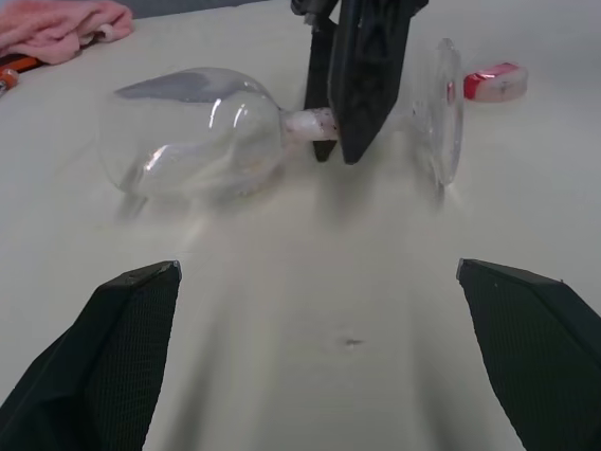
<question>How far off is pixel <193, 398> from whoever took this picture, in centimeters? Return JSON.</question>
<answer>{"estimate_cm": 15}</answer>
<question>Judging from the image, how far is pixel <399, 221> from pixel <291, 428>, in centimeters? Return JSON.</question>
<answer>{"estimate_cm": 11}</answer>
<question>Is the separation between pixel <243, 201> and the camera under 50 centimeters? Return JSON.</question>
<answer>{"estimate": true}</answer>
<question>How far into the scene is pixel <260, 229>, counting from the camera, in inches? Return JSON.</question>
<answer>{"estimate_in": 9}</answer>
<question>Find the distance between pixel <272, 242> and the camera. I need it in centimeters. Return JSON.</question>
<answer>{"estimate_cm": 21}</answer>
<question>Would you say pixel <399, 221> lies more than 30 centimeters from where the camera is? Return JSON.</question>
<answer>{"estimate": false}</answer>
